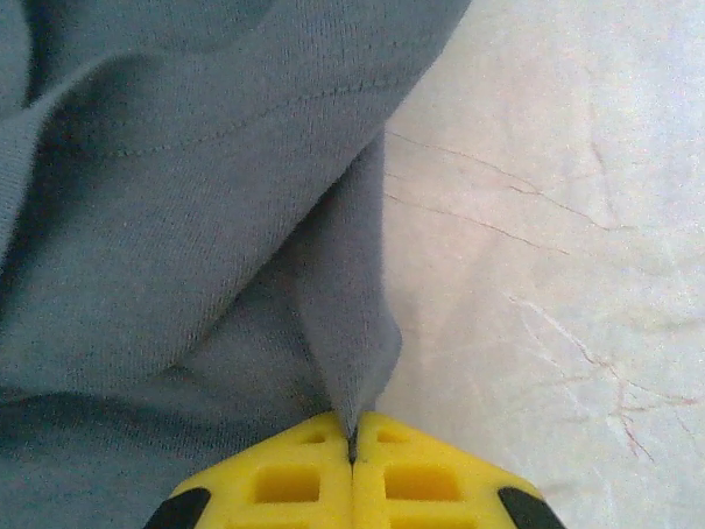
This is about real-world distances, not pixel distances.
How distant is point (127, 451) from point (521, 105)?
0.390 feet

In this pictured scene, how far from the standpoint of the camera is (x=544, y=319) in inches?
4.38

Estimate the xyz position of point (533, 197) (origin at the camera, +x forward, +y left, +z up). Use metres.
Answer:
(0.107, -0.042, 0.016)

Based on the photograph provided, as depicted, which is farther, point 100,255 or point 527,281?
point 527,281

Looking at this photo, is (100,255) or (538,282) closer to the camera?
(100,255)

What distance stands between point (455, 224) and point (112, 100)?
7.8 cm

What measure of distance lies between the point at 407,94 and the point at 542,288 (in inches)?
2.18

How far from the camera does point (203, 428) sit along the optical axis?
10.3cm

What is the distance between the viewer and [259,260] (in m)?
0.091

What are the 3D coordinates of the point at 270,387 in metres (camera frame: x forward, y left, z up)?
(0.100, 0.018, -0.027)

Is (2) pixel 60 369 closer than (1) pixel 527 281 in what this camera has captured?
Yes

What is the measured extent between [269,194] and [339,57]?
0.029 metres

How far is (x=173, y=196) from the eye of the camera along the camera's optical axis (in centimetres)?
9.0

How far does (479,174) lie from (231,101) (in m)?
0.056

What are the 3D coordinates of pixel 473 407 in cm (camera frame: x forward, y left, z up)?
(11.2, -3.0, -3.5)

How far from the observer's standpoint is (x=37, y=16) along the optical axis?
94 millimetres

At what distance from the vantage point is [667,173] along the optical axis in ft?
0.360

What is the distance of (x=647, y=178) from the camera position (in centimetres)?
10.9

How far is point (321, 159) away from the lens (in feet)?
0.294

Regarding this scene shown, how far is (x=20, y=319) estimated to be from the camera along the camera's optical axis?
0.088m

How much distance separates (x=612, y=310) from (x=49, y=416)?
134 mm
